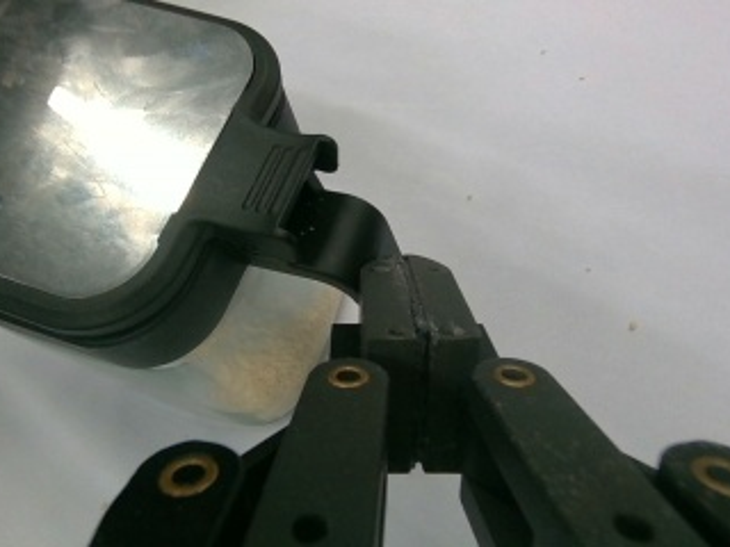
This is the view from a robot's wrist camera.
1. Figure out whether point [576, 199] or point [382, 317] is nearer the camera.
point [382, 317]
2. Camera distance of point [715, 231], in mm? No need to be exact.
160
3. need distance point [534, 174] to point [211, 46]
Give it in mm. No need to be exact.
123
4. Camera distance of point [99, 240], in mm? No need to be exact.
96
